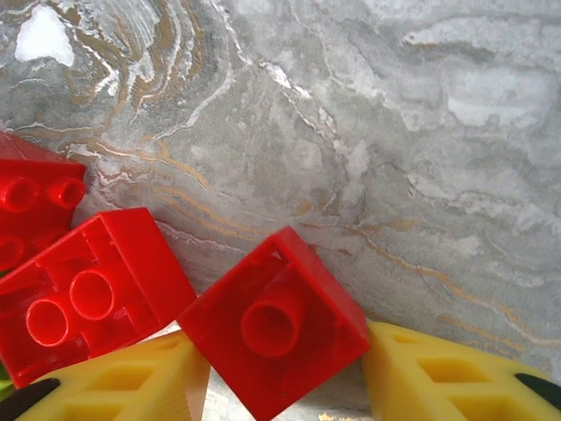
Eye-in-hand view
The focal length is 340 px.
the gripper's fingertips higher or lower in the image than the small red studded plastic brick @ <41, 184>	Lower.
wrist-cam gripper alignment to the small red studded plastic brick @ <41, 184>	Left: 0.07 metres; up: 0.04 metres.
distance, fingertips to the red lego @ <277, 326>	0.02 metres.
